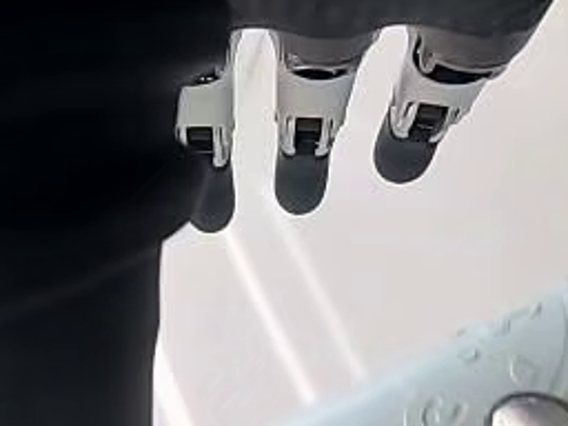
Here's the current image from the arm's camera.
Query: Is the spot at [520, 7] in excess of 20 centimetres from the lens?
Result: No.
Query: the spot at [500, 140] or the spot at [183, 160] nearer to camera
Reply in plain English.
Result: The spot at [183, 160] is the nearer one.
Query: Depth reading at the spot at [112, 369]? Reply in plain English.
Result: Maybe 5.8 centimetres.
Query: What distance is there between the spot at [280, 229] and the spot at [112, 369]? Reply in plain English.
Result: Best guess: 66.3 centimetres.
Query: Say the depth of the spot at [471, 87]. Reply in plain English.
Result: Somewhere near 16.0 centimetres.
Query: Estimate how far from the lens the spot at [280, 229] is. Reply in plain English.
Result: Its depth is about 72.1 centimetres.
